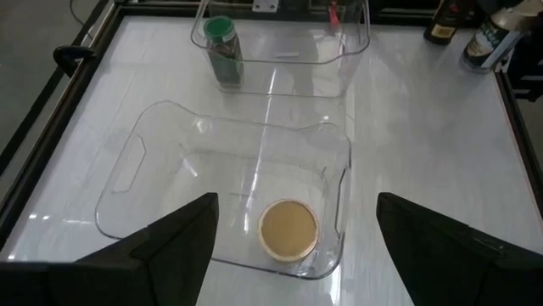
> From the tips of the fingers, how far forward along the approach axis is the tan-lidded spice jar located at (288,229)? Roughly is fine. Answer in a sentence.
In the pointing direction, the distance still to close between the jaws and the tan-lidded spice jar located at (288,229) is 12 cm.
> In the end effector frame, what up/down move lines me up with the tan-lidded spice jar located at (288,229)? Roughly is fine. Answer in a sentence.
In the tool frame, the tan-lidded spice jar located at (288,229)'s up/down displacement from the approach line is 10 cm down.
